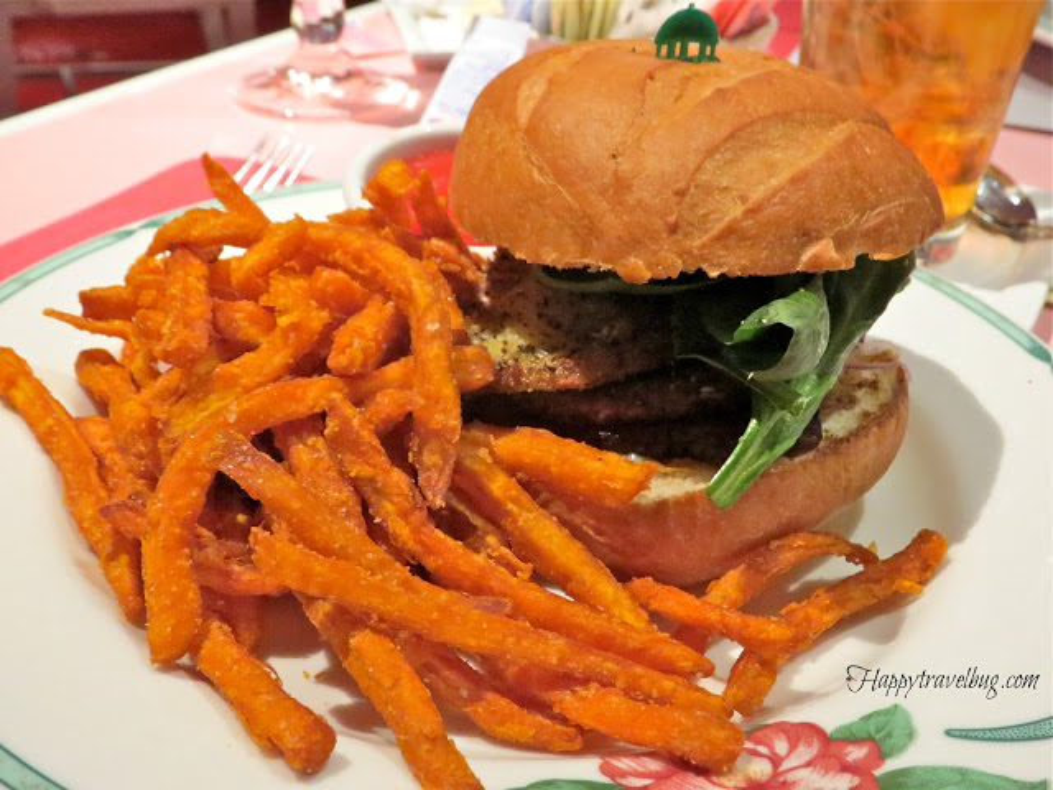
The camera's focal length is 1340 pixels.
is the bottom bun at (765, 506) further away than 0.2 metres from cam
True or false?
True
Is the sweet potato fry at (464, 622) nearer the camera than the fork, or is it the reverse?
The sweet potato fry is closer to the camera.
what depth is pixel (507, 104) at
(in m)
0.315 metres or so.
Let me know the depth of the burger. (in m)
The depth is 0.304 metres.
Estimate the distance that separates the fork at (273, 163) and the burger at (691, 287). (in m)
Around 0.225 metres, point to point.
If you measured from the camera, would the top bun at (681, 165) or pixel (1037, 209) be closer?
The top bun at (681, 165) is in front.
Give the depth of pixel (928, 636) relative to the camera. (in m)
I'd say 0.279 metres.
